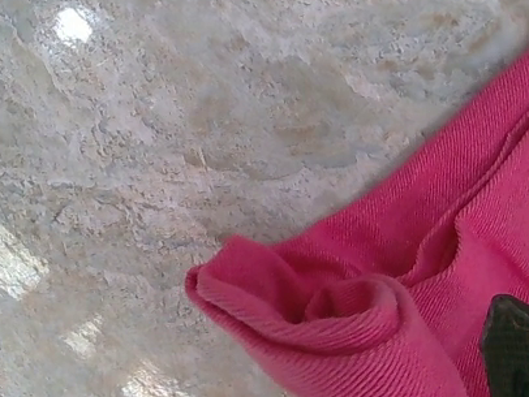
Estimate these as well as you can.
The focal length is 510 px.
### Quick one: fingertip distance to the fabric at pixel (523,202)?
I estimate 170 millimetres.

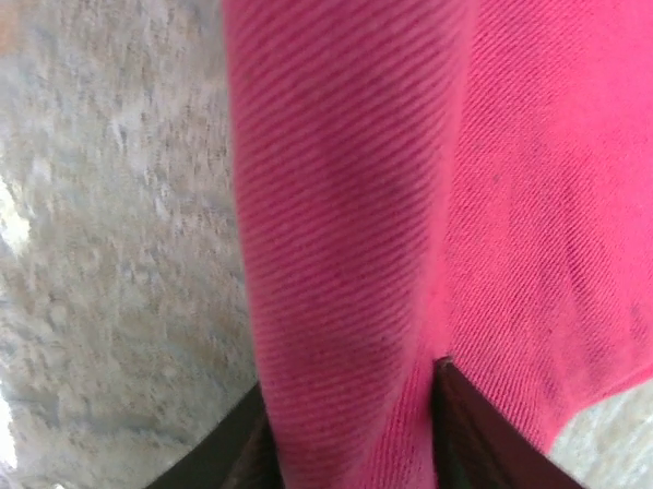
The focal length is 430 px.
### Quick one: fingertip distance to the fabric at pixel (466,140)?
I estimate 63 millimetres.

